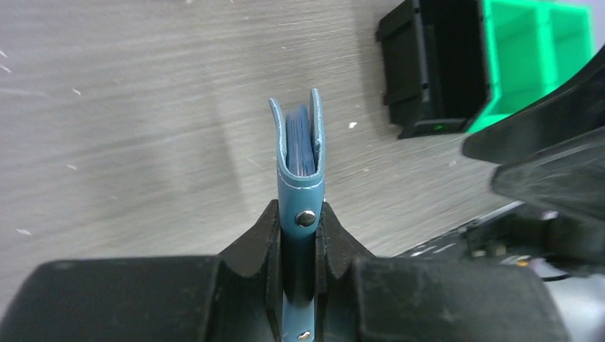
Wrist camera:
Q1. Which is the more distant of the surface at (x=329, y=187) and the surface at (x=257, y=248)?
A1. the surface at (x=329, y=187)

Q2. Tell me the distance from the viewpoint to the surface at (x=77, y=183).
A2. 11.6 inches

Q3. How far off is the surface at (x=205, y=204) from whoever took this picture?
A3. 13.3 inches

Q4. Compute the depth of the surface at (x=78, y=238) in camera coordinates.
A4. 11.6 inches

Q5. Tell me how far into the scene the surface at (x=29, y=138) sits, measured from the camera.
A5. 11.1 inches

